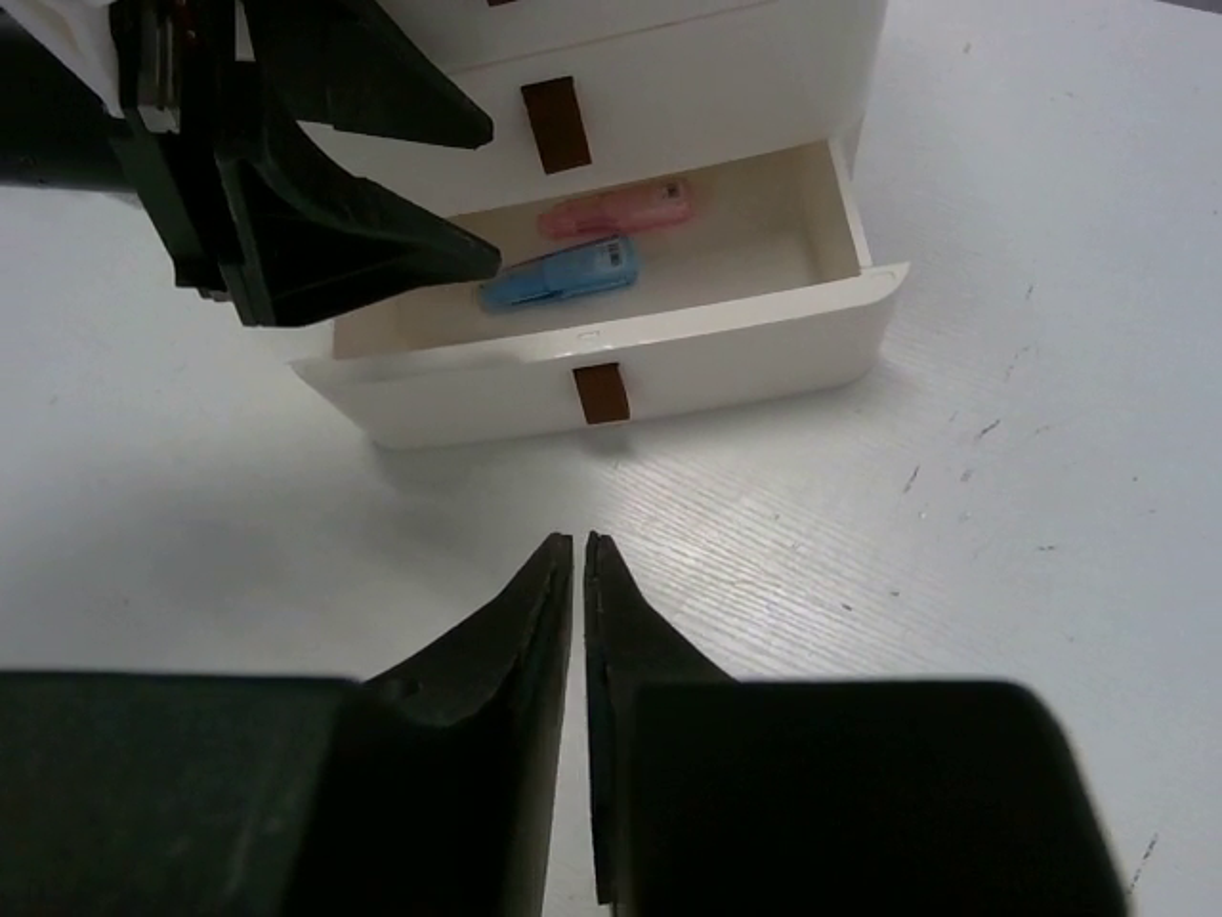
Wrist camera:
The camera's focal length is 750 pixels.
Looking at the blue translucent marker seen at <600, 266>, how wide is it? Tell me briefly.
Roughly 2.4 centimetres.

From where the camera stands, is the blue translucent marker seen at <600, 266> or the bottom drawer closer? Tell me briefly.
The bottom drawer.

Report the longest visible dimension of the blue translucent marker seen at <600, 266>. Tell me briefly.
I make the blue translucent marker seen at <600, 266> about 8.7 centimetres.

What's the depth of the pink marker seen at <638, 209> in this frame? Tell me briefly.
The depth is 39.6 centimetres.

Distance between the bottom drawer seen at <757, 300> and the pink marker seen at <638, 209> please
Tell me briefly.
roughly 12.0 centimetres

